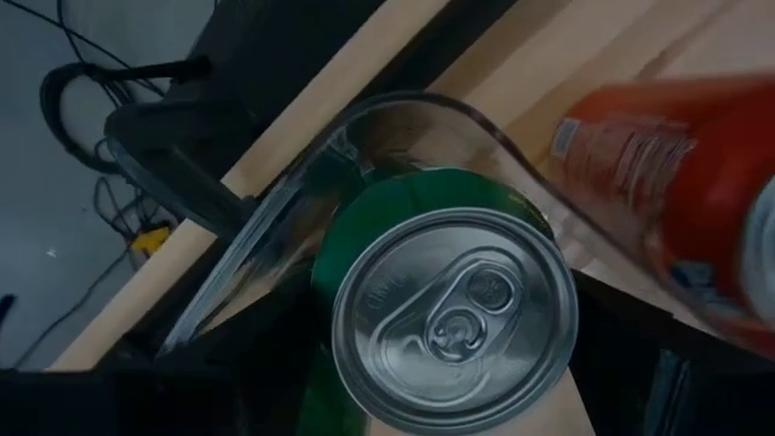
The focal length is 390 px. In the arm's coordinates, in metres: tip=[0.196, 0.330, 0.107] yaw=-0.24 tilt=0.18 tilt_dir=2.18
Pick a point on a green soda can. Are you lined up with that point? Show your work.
Green soda can: pixel (451, 317)
Going straight down, the gripper lands at: (426, 290)
Error right in the image ≈ 0.006 m
Error up in the image ≈ 0.004 m
Image right, in the arm's axes = (cos(yaw), sin(yaw)) = (cos(-0.24), sin(-0.24)) = (0.971, -0.238)
Image up, in the arm's axes = (-sin(yaw), cos(yaw)) = (0.238, 0.971)
Move = error right × image right + error up × image up = 0.006 × (0.971, -0.238) + 0.004 × (0.238, 0.971) = (0.007, 0.002) m
New position = tip + move = (0.196, 0.330) + (0.007, 0.002) = (0.203, 0.332) m
Distance to move = √(0.007² + 0.002²) = 0.007 m
Lined up (within 0.02 m)? 0.007 < 0.02, so yes
